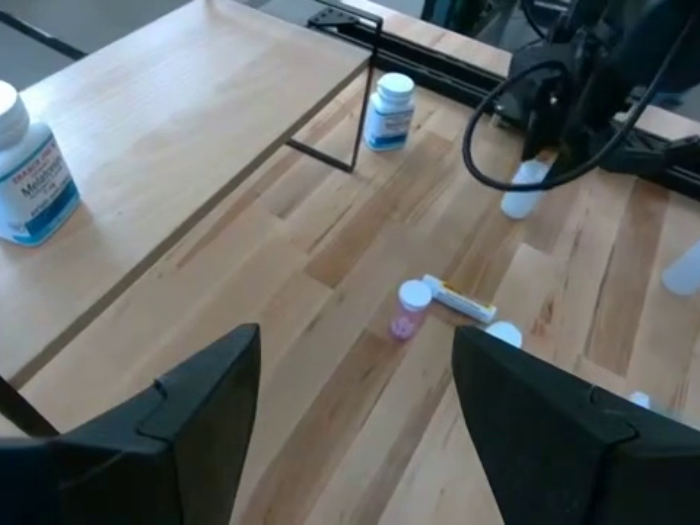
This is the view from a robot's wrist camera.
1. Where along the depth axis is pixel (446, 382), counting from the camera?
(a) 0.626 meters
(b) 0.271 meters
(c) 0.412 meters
c
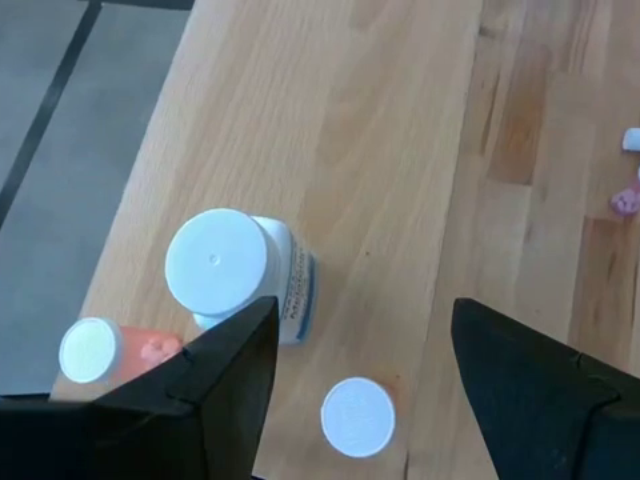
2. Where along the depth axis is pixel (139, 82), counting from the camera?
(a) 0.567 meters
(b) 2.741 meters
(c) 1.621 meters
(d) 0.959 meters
c
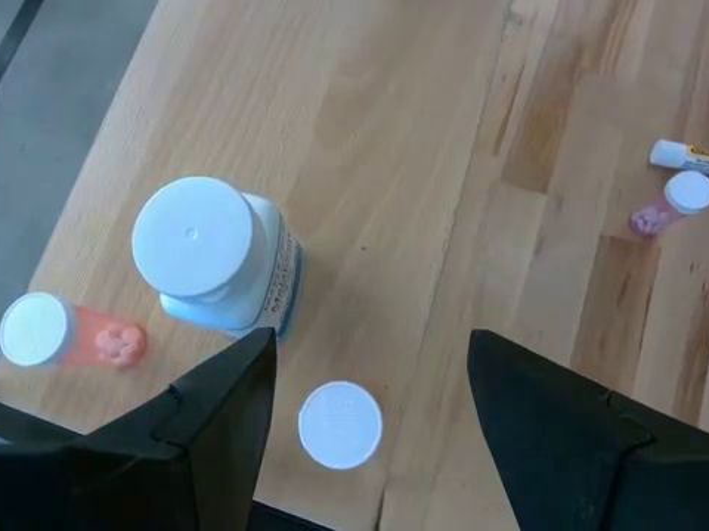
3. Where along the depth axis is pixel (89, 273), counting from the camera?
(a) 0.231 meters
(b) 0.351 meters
a
